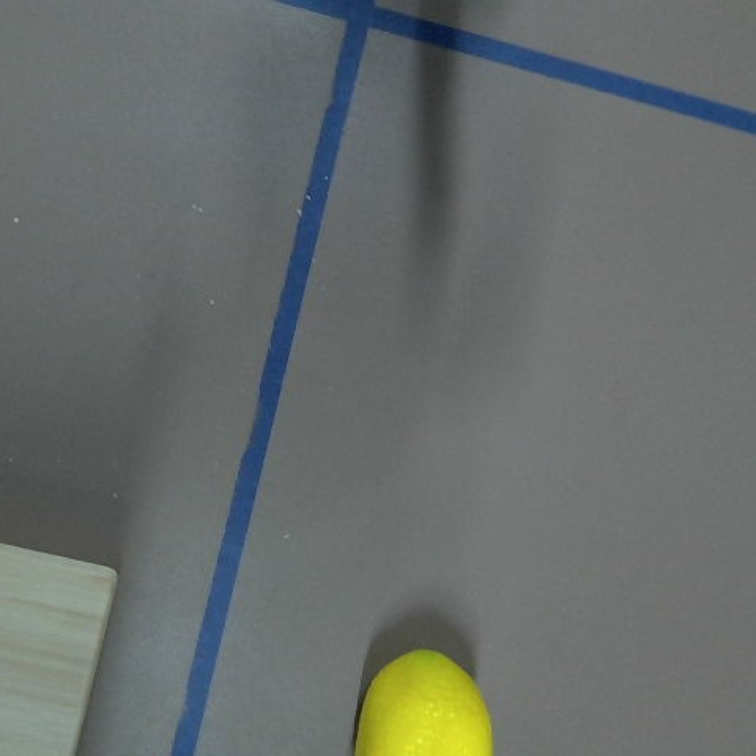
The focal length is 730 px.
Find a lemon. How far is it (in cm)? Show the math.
Position in the image: (424, 707)
Edge pixels: (364, 703), (484, 703)
Apparent size = 484 - 364 = 120 px
Physical size ≈ 4.9 cm
Depth = focal length · physical size / apparent size = 730 · 4.9 / 120 = 29.8 cm
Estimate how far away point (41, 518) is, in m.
0.314
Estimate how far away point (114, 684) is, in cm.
31.6
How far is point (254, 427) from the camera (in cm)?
32.2
